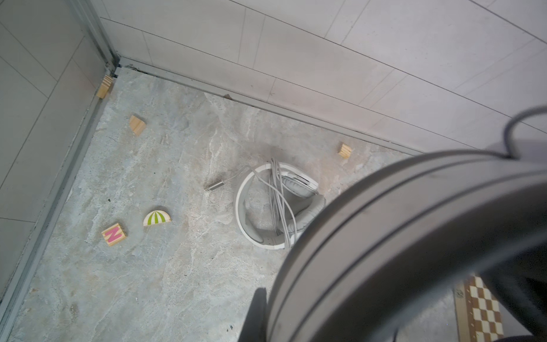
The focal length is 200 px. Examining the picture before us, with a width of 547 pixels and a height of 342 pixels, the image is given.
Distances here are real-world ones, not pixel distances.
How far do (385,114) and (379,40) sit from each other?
0.23m

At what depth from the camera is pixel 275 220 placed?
1.523 feet

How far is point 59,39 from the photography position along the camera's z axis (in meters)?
0.38

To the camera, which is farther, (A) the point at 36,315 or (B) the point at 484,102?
(B) the point at 484,102

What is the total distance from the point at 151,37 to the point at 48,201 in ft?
1.26

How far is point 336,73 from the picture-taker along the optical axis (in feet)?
1.58

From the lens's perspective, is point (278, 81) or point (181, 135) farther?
point (278, 81)

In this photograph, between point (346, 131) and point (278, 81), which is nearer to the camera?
point (278, 81)

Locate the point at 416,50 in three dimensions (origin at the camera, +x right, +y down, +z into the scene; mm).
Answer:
(282, -221, 415)

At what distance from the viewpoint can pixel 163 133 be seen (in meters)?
0.46

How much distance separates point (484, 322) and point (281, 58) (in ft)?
2.72

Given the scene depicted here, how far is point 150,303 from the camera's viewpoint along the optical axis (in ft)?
1.16

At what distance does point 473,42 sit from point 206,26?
0.51 meters

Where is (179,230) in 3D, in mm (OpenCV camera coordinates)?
(-198, 118, 405)

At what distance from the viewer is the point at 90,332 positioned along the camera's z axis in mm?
316

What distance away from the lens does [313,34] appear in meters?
0.41

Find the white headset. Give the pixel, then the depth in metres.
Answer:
[270, 207], 0.479 metres

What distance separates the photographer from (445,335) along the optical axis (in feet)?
1.69
